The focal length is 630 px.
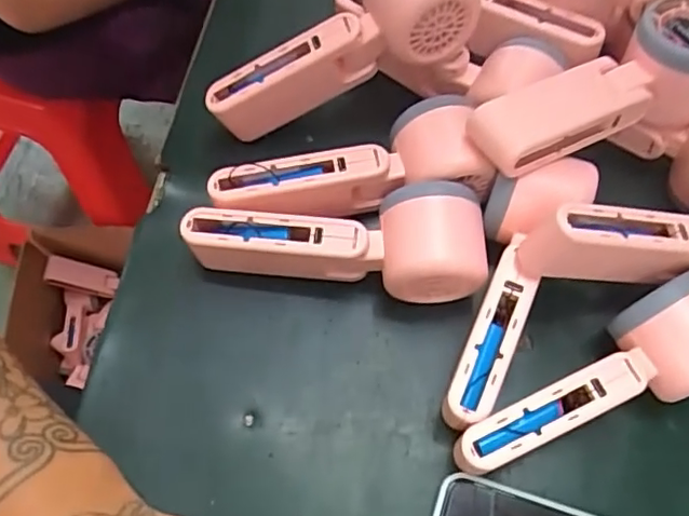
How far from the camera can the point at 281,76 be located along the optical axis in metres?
0.38

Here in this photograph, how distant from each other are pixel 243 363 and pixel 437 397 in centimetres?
11.6

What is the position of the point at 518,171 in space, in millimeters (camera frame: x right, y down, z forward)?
(94, -46, 339)

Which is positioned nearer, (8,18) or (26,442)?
(26,442)

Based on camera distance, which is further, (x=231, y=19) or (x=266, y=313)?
(x=231, y=19)

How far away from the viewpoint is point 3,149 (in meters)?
0.94

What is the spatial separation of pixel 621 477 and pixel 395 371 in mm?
138

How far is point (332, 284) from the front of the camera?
14.86 inches

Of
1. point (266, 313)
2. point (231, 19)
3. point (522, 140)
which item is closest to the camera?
point (522, 140)

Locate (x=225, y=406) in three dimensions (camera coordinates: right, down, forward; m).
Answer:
(-0.068, 0.085, 0.359)

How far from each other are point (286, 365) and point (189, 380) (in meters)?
0.06

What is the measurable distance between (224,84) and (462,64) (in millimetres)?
147

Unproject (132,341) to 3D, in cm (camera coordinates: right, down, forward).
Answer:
(-12.6, 5.0, 37.5)

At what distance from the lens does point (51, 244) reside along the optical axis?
93.0cm

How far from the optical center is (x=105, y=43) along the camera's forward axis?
67.0cm

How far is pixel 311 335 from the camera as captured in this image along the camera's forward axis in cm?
37.2

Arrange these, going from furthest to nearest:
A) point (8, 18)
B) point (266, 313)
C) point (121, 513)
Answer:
point (8, 18) > point (266, 313) > point (121, 513)

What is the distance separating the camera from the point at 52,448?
274 millimetres

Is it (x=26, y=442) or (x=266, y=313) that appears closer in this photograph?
(x=26, y=442)

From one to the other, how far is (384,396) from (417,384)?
20mm

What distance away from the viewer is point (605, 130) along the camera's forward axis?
355mm

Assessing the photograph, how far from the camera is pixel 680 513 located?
0.33 meters

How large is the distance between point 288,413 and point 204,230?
114 millimetres
